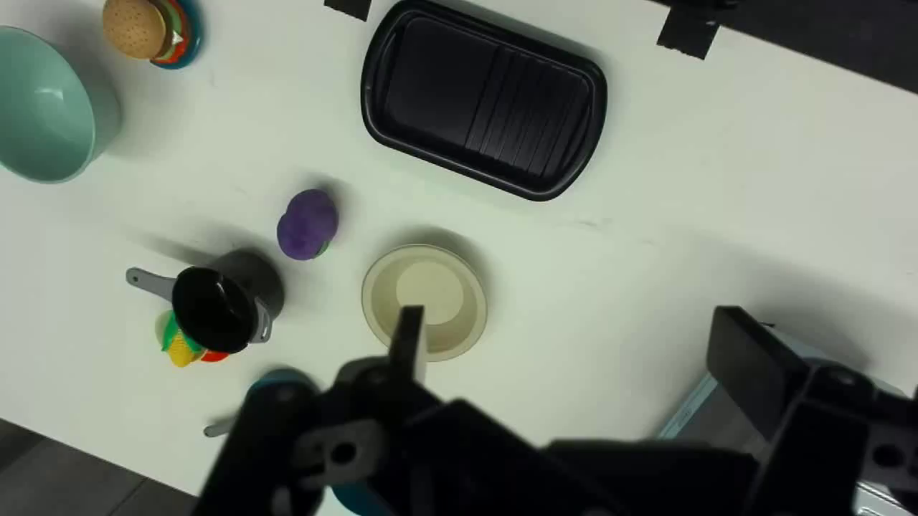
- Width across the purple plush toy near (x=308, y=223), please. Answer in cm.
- 6.1 cm.
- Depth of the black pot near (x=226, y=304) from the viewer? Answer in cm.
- 66.3 cm.
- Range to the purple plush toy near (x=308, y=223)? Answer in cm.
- 59.1 cm.
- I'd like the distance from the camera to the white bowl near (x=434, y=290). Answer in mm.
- 667 mm.
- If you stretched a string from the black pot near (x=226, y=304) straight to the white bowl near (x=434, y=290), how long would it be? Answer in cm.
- 26.2 cm.
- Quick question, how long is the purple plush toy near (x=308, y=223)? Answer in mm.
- 90 mm.
